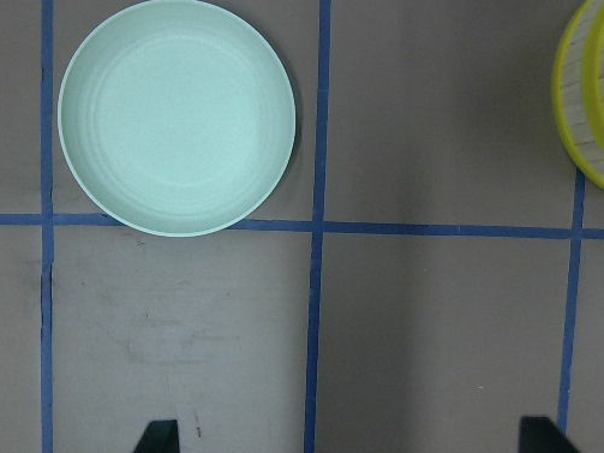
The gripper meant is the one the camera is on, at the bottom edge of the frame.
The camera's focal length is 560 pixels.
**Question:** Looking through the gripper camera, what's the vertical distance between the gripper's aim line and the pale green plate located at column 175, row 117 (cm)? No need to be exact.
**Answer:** up by 12

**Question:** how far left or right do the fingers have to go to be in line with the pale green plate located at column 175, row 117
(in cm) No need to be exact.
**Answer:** left by 13

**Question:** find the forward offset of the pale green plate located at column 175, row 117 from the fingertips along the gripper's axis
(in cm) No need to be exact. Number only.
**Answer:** 35

